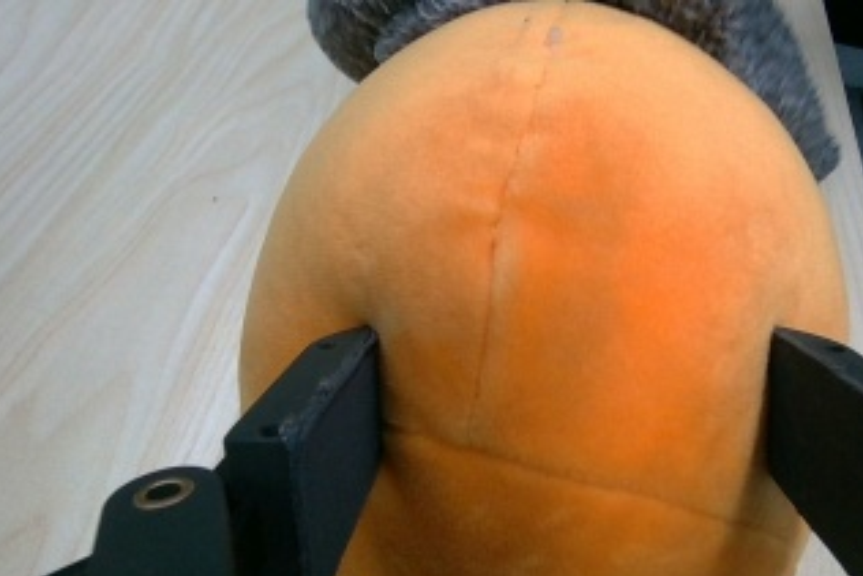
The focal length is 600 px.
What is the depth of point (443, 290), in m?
0.081
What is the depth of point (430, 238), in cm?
8.1
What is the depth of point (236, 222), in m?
0.204
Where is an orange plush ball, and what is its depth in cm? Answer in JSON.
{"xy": [542, 315], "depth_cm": 7.8}
